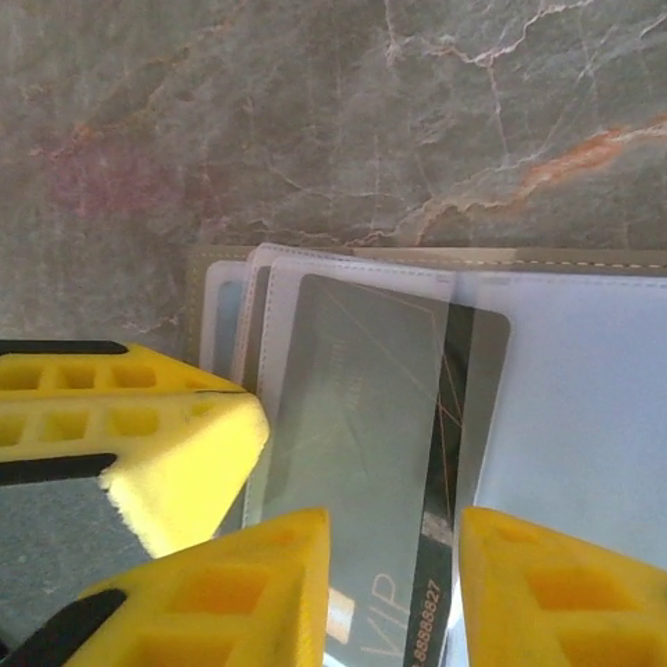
Along the gripper's forward direction, how far do the fingertips have left to the half-out grey VIP card @ <361, 375>? Answer in cm. Roughly is fine. -> ~4 centimeters
In the wrist cam, what up/down offset separates the end effector's pointing axis from the half-out grey VIP card @ <361, 375>? Answer in cm. Roughly is fine. -> 1 centimeter up
